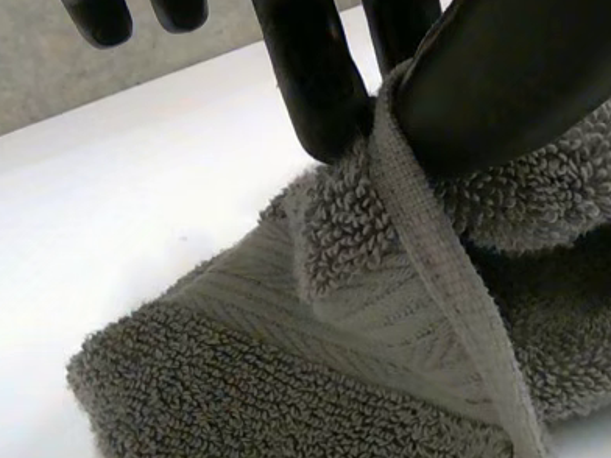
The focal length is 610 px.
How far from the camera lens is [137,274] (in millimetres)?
362

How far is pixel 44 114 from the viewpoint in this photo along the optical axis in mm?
631

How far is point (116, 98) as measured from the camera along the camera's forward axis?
621mm

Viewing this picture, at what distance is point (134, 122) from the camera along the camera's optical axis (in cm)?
55.3

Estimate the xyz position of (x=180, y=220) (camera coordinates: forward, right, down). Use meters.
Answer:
(0.399, -0.079, -0.006)

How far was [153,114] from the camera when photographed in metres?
0.557

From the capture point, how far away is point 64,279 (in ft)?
1.233

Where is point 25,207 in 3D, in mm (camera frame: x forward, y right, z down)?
(460, -200, -16)

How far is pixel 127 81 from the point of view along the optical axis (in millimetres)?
641

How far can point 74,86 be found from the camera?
2.064ft

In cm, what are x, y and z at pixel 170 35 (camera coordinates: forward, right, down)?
(63.8, -13.8, -20.1)

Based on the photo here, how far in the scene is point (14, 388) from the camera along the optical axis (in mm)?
309

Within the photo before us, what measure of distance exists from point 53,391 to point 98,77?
41.3 cm
